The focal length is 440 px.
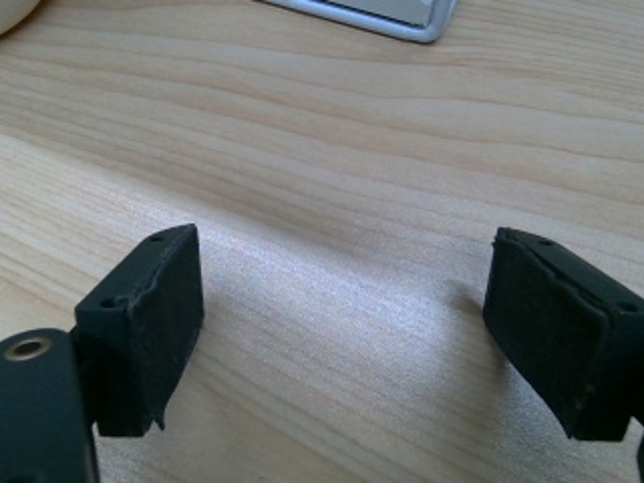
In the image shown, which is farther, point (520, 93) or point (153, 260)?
point (520, 93)

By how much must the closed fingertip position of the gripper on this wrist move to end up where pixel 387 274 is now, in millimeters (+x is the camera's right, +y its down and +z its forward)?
(11, 2, -1)

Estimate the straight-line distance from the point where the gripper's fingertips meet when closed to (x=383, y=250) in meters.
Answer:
0.011

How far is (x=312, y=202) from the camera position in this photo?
0.121 metres

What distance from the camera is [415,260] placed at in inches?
4.46

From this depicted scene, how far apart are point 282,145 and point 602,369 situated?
0.096 meters

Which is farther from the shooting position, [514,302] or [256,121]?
[256,121]

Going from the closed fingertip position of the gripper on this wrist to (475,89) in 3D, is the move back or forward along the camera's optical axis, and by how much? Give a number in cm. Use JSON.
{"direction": "forward", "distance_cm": 3.0}

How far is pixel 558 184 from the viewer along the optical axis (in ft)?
0.414

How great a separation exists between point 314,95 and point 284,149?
2.4 centimetres

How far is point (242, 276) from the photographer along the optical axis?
0.109 m

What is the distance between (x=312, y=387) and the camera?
9.7 cm

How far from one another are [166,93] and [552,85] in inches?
4.95

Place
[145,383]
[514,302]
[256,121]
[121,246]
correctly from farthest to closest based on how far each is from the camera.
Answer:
[256,121], [121,246], [514,302], [145,383]

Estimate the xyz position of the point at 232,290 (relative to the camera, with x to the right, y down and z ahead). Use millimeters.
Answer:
(-22, 12, 108)

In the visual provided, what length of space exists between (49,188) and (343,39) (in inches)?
4.17

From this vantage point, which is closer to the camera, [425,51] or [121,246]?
[121,246]

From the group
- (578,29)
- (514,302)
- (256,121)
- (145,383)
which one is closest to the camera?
(145,383)

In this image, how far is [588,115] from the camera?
0.139 meters

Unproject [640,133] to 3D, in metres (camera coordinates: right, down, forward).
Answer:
(0.098, -0.033, 0.136)

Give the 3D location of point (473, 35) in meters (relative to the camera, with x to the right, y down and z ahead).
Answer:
(0.054, -0.073, 0.156)

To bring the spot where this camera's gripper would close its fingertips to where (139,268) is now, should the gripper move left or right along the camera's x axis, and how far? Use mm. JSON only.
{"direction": "left", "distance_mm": 33}

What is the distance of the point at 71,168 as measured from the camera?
12.3 centimetres

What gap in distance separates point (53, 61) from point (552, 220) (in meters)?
0.164

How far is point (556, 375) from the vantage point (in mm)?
73

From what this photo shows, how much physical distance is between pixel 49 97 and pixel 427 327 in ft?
0.439

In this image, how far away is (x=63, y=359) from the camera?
54mm
